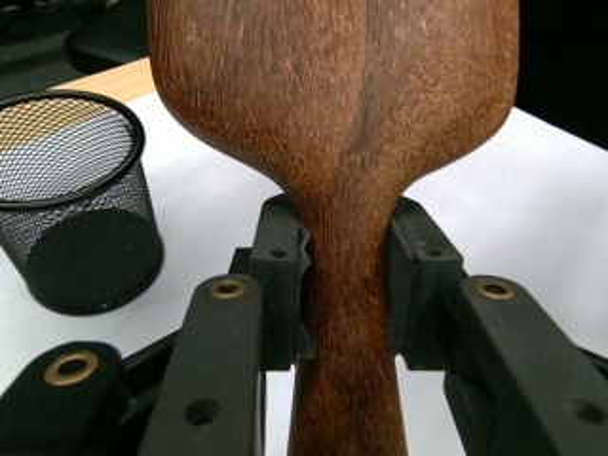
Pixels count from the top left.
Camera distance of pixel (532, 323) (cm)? ~6.5 centimetres
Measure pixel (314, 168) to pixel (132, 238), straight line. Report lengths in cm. ~16.6 centimetres
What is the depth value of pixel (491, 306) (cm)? ~6.9 centimetres
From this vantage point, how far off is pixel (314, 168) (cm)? ~9.2 centimetres
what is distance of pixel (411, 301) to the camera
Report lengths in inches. ~3.2 inches
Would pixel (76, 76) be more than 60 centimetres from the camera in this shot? yes
